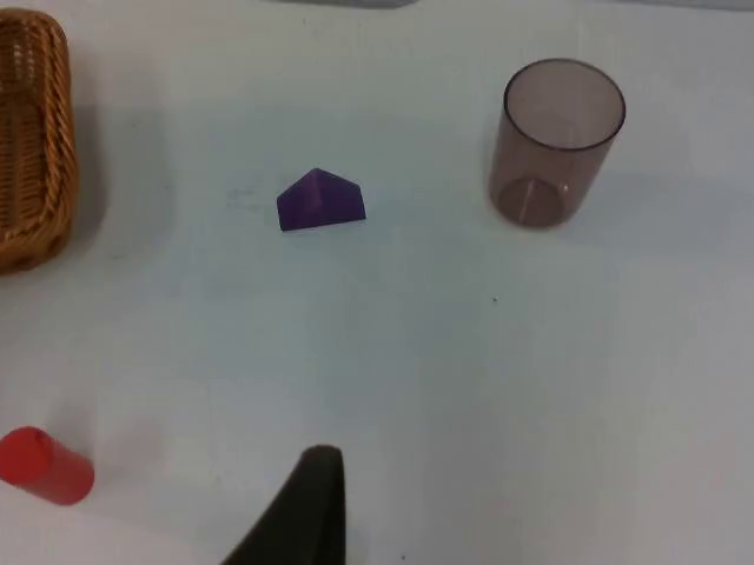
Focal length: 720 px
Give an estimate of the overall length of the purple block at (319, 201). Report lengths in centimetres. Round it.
About 6 cm.
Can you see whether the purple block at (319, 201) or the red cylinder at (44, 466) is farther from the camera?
It would be the purple block.
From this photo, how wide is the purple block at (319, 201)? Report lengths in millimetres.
38 mm
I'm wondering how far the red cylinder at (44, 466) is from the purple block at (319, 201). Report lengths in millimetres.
The distance is about 222 mm.
